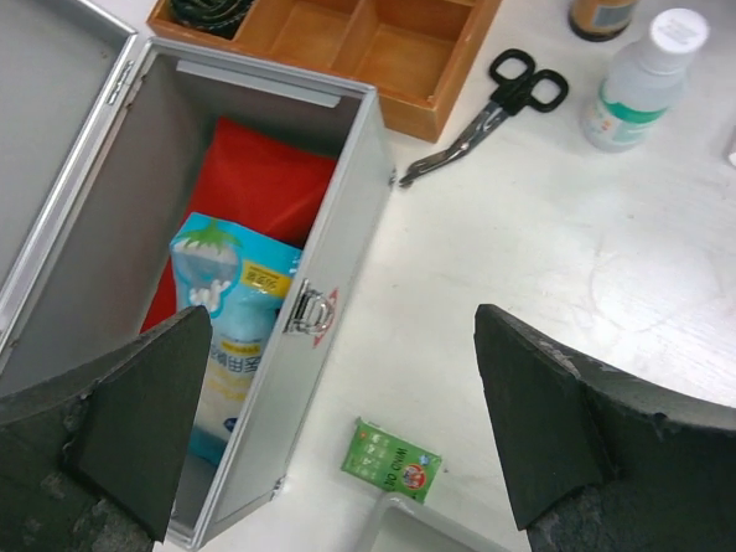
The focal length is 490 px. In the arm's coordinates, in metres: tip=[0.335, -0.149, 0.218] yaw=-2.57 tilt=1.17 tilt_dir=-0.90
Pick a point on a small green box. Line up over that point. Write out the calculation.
Small green box: pixel (382, 459)
Going straight down, the gripper lands at: (409, 359)
Offset right in the picture ≈ -0.019 m
Offset up in the picture ≈ -0.064 m
Picture right, in the arm's axes = (cos(yaw), sin(yaw)) = (cos(-2.57), sin(-2.57)) = (-0.841, -0.541)
Picture up, in the arm's axes = (-sin(yaw), cos(yaw)) = (0.541, -0.841)
Move = offset right × picture right + offset up × picture up = -0.019 × (-0.841, -0.541) + (-0.064) × (0.541, -0.841) = (-0.019, 0.064) m
Goal = tip + move = (0.335, -0.149) + (-0.019, 0.064) = (0.316, -0.085) m
Length of the move = √((-0.019)² + 0.064²) = 0.067 m
Lined up already (within 0.02 m)? 0.067 ≥ 0.02, so no
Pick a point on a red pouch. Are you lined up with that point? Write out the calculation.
Red pouch: pixel (258, 182)
Going straight down, the gripper lands at: (409, 359)
Offset right in the picture ≈ -0.094 m
Offset up in the picture ≈ 0.119 m
Picture right, in the arm's axes = (cos(yaw), sin(yaw)) = (cos(-2.57), sin(-2.57)) = (-0.841, -0.541)
Picture up, in the arm's axes = (-sin(yaw), cos(yaw)) = (0.541, -0.841)
Move = offset right × picture right + offset up × picture up = -0.094 × (-0.841, -0.541) + 0.119 × (0.541, -0.841) = (0.143, -0.049) m
Goal = tip + move = (0.335, -0.149) + (0.143, -0.049) = (0.478, -0.198) m
Length of the move = √(0.143² + (-0.049)²) = 0.151 m
Lined up (within 0.02 m)? 0.151 ≥ 0.02, so no
